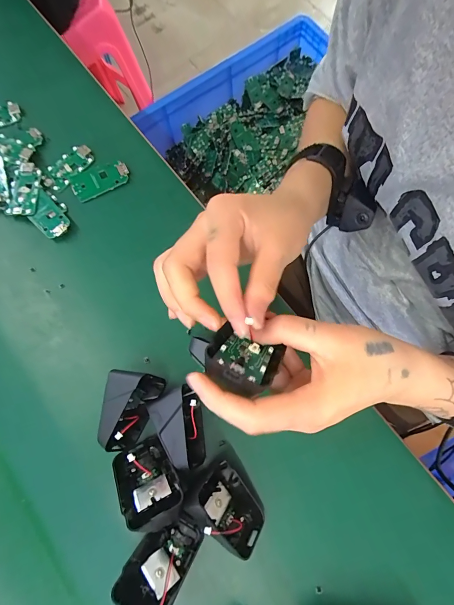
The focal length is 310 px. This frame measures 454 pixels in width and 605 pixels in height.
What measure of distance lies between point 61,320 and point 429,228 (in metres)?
0.339

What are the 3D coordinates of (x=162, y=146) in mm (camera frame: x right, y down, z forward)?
(-159, -388, 825)

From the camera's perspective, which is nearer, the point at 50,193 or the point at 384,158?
the point at 384,158

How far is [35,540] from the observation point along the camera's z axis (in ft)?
0.884

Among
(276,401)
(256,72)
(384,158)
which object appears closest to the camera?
(276,401)

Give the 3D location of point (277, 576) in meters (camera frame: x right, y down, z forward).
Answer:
(0.045, 0.242, 0.253)

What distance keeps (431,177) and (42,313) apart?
354 millimetres

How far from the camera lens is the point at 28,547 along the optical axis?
26.7 cm

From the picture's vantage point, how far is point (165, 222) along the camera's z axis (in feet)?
1.235

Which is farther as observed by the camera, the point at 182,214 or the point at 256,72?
the point at 256,72

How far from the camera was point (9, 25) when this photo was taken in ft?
1.488

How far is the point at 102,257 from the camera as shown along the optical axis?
13.91 inches

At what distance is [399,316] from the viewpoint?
0.327 metres

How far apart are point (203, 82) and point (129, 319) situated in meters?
0.664

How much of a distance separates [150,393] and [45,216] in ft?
0.741

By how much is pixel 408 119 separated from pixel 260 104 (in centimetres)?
71.2

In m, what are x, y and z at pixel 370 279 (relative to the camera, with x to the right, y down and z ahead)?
(0.165, -0.024, 0.350)

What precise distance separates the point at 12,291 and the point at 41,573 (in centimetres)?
26.4

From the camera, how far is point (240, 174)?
755 mm

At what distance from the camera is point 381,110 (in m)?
0.235

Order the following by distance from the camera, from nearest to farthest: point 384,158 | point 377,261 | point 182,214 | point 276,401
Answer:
point 276,401
point 384,158
point 377,261
point 182,214

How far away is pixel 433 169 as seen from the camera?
0.203 metres

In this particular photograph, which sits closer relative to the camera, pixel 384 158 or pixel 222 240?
pixel 222 240
